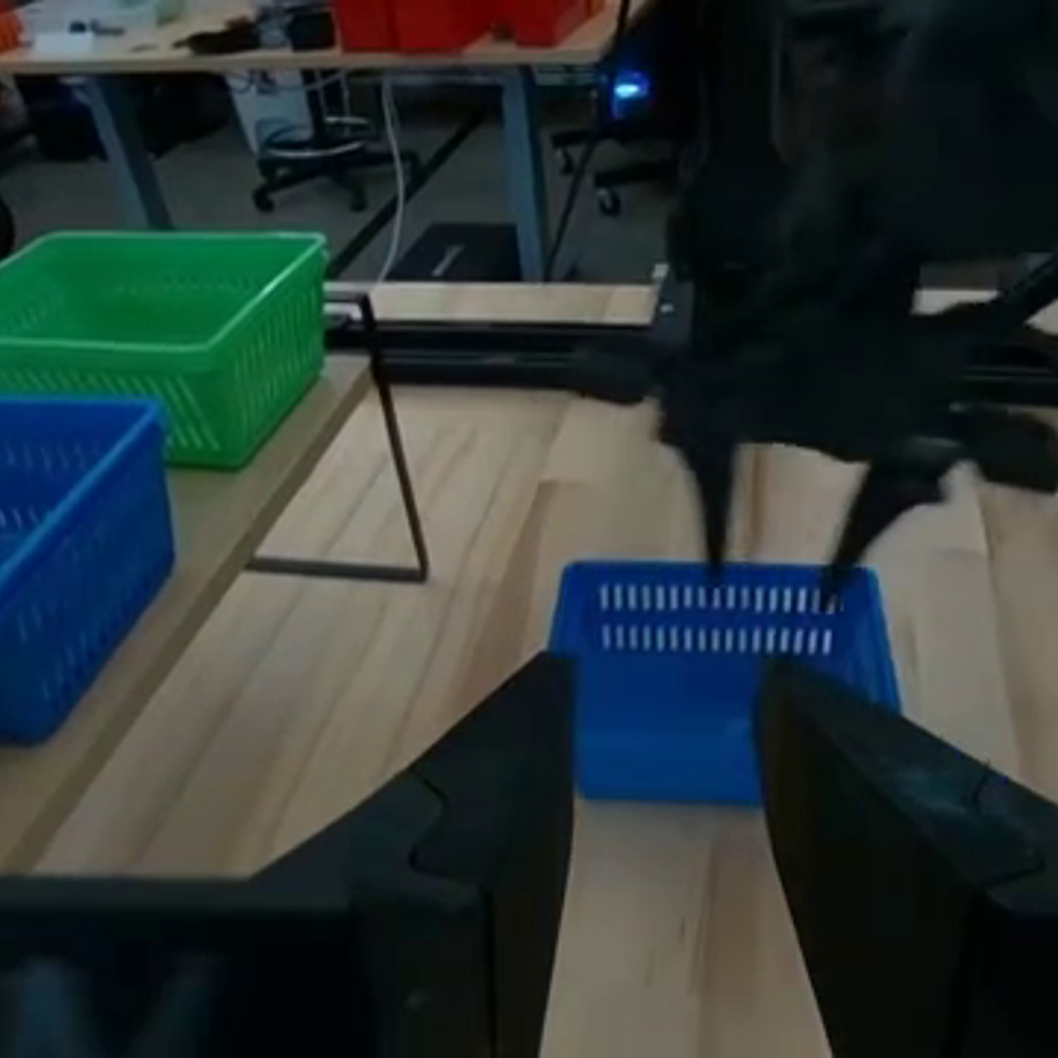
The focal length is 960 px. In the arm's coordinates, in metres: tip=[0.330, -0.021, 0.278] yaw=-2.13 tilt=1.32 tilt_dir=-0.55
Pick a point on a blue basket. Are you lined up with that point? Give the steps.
Blue basket: at (718, 683)
Where the gripper would land if it went straight down: below the picture
Offset right in the picture ≈ 0.039 m
Offset up in the picture ≈ 0.262 m
Picture right, in the arm's axes = (cos(yaw), sin(yaw)) = (cos(-2.13), sin(-2.13)) = (-0.531, -0.848)
Picture up, in the arm's axes = (-sin(yaw), cos(yaw)) = (0.848, -0.531)
Move = offset right × picture right + offset up × picture up = 0.039 × (-0.531, -0.848) + 0.262 × (0.848, -0.531) = (0.201, -0.172) m
Goal = tip + move = (0.330, -0.021) + (0.201, -0.172) = (0.531, -0.193) m
Length of the move = √(0.201² + (-0.172)²) = 0.265 m
Lined up (within 0.02 m)? 0.265 ≥ 0.02, so no
